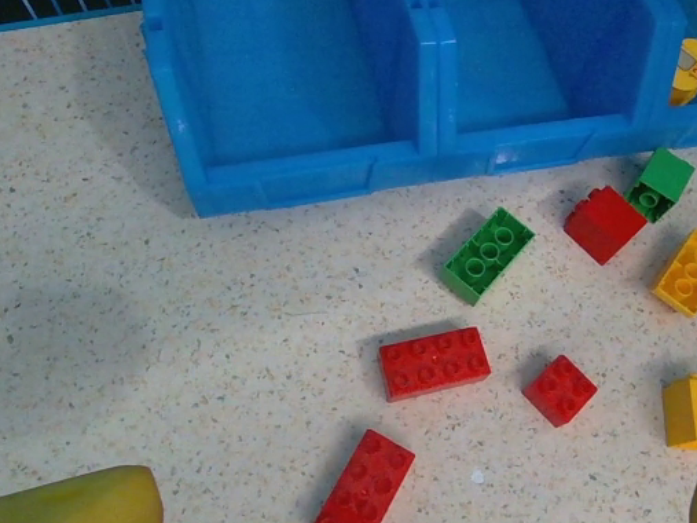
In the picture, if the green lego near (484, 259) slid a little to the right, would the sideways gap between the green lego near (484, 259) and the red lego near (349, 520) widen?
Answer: yes
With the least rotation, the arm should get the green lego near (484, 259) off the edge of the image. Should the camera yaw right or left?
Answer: left
